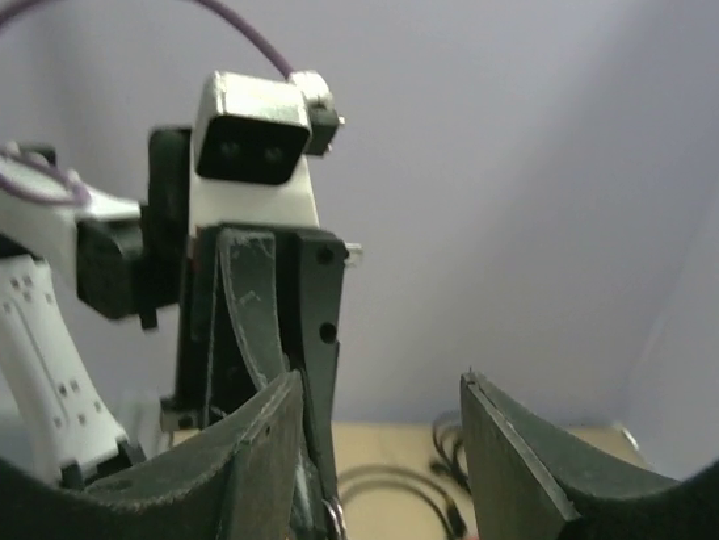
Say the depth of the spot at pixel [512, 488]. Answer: ~8.5 cm.
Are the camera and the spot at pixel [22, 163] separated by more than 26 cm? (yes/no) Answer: Yes.
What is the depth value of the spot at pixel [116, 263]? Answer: ~34.5 cm.
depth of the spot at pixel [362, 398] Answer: ~87.4 cm.
